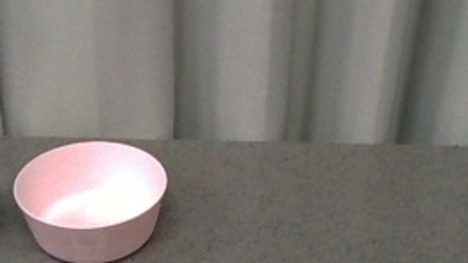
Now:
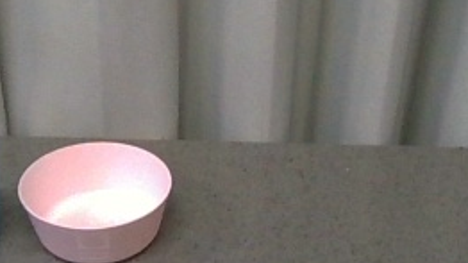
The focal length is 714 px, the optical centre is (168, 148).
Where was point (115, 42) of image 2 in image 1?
[110, 41]
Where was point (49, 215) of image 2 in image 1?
[44, 215]
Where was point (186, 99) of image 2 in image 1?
[182, 98]
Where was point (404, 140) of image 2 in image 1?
[399, 138]
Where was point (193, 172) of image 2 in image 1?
[189, 171]
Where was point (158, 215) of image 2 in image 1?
[153, 214]
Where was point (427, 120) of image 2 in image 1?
[423, 119]
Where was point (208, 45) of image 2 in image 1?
[203, 45]
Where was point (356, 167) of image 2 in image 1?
[351, 165]
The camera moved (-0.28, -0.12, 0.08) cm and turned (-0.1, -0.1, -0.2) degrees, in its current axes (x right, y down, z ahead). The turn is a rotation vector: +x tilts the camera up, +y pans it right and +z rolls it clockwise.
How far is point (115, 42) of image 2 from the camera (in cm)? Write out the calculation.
In image 1: (110, 41)
Lens distortion: small
Corrected for the turn = (110, 41) rotated by (0.1, 0.1, 0.2) degrees = (112, 40)
Disparity in x = 112 - 115 = -3 px, too small to triangulate
Depth by eye ~ 65.0 cm
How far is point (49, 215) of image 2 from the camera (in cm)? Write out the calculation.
In image 1: (44, 215)
Lens distortion: small
Corrected for the turn = (44, 215) rotated by (0.1, 0.1, 0.2) degrees = (45, 213)
Disparity in x = 45 - 49 = -4 px, too small to triangulate
Depth by eye ~ 58.3 cm
